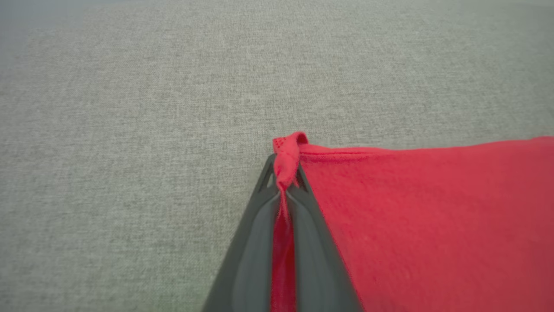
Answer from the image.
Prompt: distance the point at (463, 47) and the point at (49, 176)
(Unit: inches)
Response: Best guess: 11.0 in.

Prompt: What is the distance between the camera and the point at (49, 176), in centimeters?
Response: I'd estimate 10.6 cm.

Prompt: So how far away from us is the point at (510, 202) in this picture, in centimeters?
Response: The point at (510, 202) sits about 10.4 cm away.

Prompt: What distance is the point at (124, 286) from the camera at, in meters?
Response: I'd estimate 0.087 m.

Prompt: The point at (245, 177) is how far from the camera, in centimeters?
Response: Somewhere near 10.7 cm.

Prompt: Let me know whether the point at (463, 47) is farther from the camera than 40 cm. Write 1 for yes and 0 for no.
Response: 0

